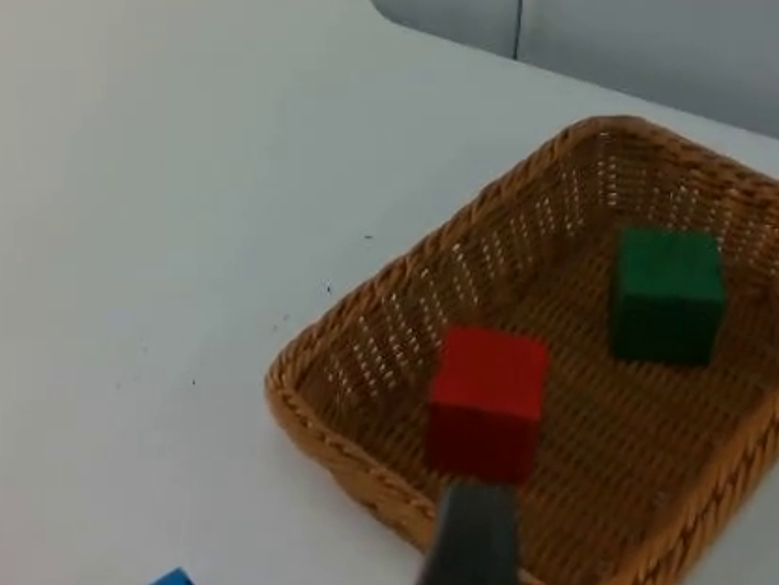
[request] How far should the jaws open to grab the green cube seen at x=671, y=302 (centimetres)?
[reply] 5.3 cm
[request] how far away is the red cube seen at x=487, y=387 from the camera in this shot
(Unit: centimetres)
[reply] 50.9 cm
